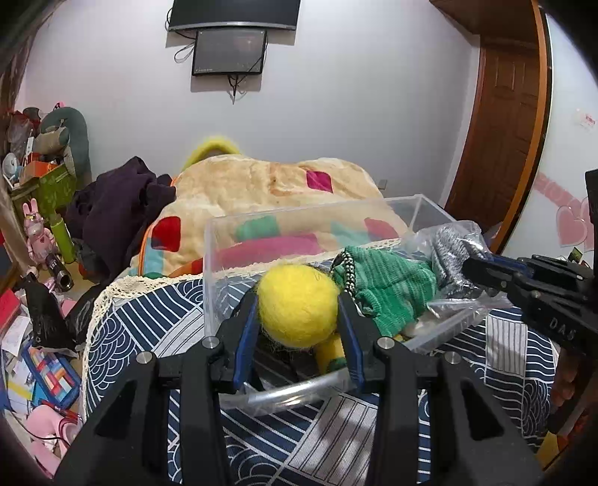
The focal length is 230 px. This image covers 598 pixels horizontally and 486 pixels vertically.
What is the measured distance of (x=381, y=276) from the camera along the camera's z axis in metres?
0.161

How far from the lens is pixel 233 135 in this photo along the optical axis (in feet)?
4.129

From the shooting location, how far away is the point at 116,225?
409mm

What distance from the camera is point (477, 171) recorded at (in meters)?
1.588

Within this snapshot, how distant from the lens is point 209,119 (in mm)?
1154

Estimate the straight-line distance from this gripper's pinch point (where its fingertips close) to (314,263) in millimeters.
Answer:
134

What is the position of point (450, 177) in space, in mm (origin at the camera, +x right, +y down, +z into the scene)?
(1560, -671, 1933)

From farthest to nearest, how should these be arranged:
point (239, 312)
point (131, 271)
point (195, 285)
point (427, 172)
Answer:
point (427, 172), point (131, 271), point (195, 285), point (239, 312)

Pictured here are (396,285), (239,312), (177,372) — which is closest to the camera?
(177,372)

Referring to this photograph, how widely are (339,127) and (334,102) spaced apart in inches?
7.23

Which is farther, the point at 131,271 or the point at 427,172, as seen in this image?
the point at 427,172

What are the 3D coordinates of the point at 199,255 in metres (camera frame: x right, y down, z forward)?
(-0.220, 0.029, 0.468)

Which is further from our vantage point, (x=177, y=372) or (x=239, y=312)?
(x=239, y=312)

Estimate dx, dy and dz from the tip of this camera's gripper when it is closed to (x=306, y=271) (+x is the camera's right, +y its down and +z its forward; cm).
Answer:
(0.4, -1.9, -1.1)

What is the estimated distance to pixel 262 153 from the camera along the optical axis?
138.9 centimetres

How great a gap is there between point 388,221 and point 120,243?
1.836ft

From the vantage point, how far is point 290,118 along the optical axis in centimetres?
129.6

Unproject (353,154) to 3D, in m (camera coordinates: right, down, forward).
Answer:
(0.394, -0.639, 1.565)

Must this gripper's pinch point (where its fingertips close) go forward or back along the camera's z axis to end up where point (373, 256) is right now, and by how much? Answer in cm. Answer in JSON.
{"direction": "forward", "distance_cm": 4.0}

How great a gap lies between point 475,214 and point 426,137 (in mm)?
854

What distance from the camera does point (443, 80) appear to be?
1.320 metres

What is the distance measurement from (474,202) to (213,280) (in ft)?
7.643

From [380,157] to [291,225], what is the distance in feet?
5.511

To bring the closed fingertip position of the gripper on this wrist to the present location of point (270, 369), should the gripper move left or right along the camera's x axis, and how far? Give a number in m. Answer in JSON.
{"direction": "left", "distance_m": 0.023}

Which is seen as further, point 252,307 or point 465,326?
point 465,326

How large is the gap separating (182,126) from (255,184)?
3.044 feet

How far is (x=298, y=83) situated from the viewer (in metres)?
1.164
